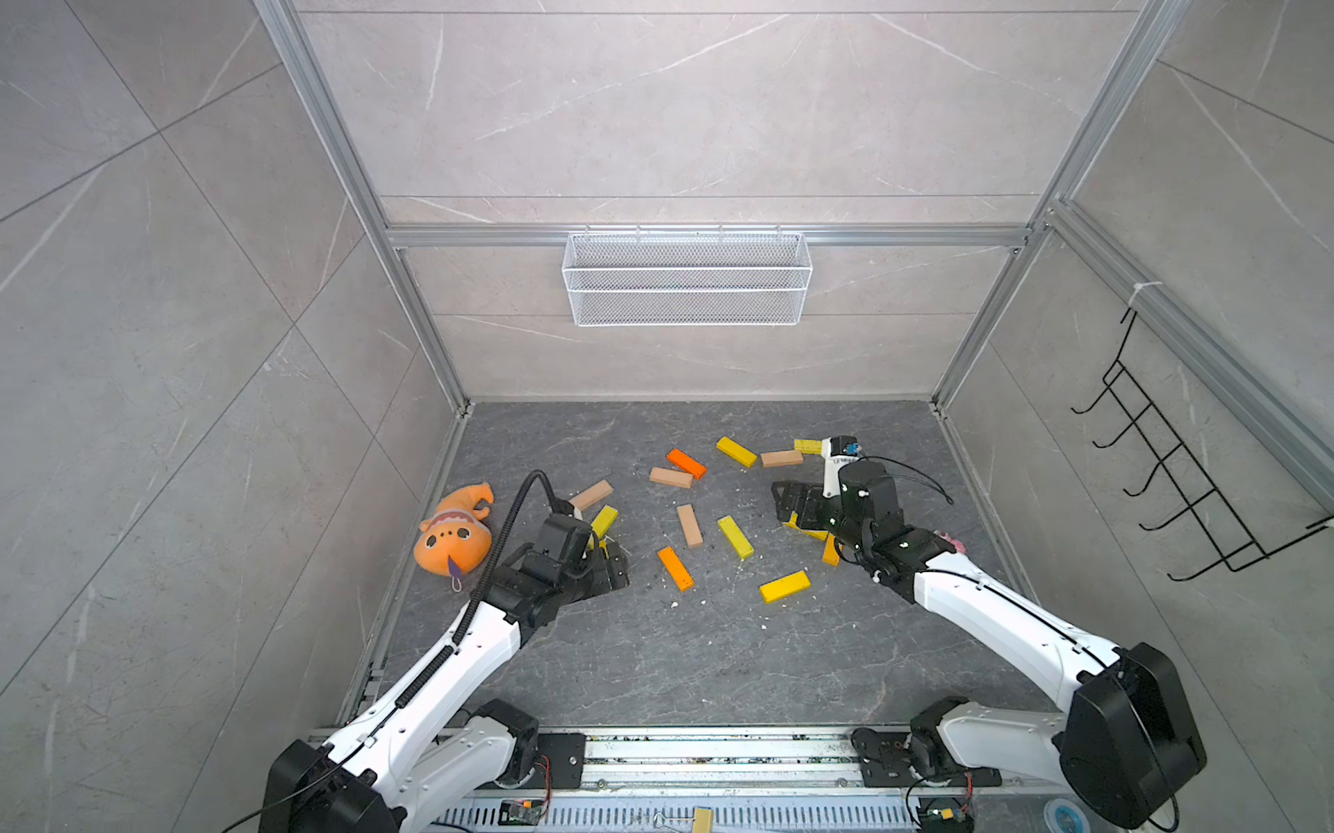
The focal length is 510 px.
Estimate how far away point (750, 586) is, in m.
0.94
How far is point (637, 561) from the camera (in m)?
0.96
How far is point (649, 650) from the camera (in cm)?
85.7
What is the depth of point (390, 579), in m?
0.99
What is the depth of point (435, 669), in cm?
47.1
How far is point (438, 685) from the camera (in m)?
0.47
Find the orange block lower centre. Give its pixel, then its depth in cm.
(679, 573), 93.7 cm
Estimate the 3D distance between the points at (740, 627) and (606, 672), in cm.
24.0
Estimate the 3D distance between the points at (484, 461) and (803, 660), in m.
0.76
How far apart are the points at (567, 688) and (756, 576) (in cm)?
38.0
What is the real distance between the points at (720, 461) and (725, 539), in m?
0.19
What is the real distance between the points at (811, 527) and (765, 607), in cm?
22.8
